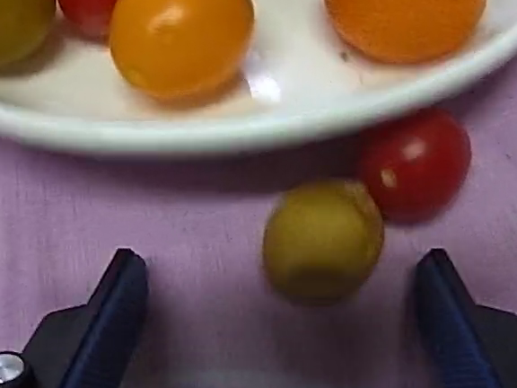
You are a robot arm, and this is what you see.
[request] Drawing a vertical line through the red cherry tomato @ x=414, y=163, how many of the brownish-green fruit @ x=324, y=228 and the red cherry tomato @ x=414, y=163 lie strictly to its right in the picture: one or none?
[reply] none
[request] Suppose each object is pasted where the other one was. Is the red cherry tomato @ x=414, y=163 now to the left or right of the brownish-green fruit @ x=324, y=228?
[reply] left
